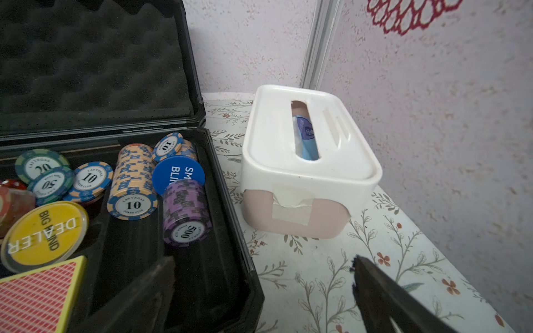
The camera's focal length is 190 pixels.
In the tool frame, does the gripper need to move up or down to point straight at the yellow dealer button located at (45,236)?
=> You'd move down.
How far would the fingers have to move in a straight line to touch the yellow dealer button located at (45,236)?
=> The gap is 18.1 centimetres.
